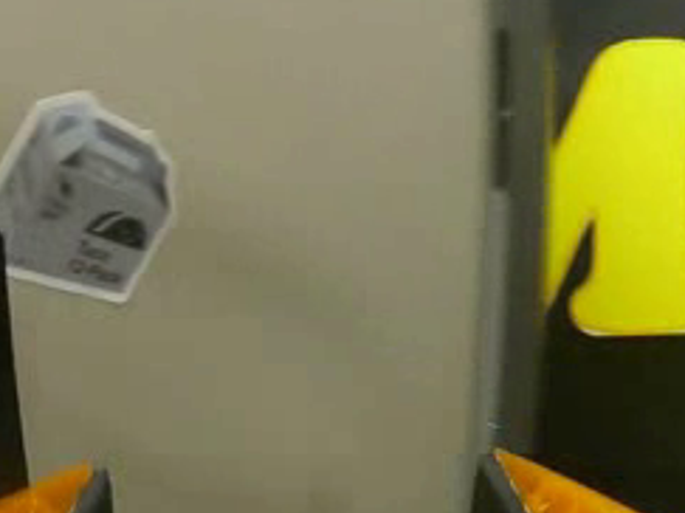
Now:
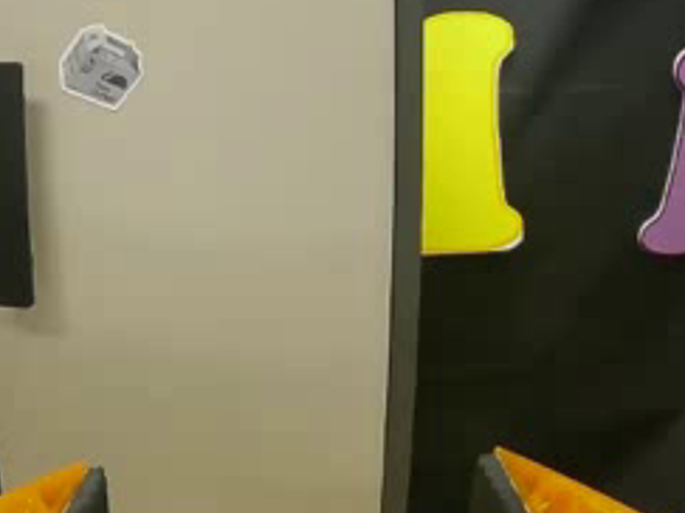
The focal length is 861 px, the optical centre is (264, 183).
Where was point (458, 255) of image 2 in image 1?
[639, 337]
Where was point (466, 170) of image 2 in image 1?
[657, 236]
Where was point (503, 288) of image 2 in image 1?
out of view
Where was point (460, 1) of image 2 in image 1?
[648, 25]
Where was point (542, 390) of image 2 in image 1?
out of view
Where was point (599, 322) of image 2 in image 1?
out of view
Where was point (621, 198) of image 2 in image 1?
out of view
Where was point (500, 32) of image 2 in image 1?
out of view
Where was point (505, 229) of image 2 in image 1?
out of view
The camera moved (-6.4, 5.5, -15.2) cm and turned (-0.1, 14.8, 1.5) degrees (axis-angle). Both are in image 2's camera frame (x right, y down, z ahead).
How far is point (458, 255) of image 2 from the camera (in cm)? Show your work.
Match in image 1: (639, 337)
Lens distortion: too large to triangulate
Estimated depth ≈ 91.1 cm
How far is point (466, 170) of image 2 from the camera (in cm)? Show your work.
Match in image 1: (657, 236)
Lens distortion: too large to triangulate
Estimated depth ≈ 89.6 cm
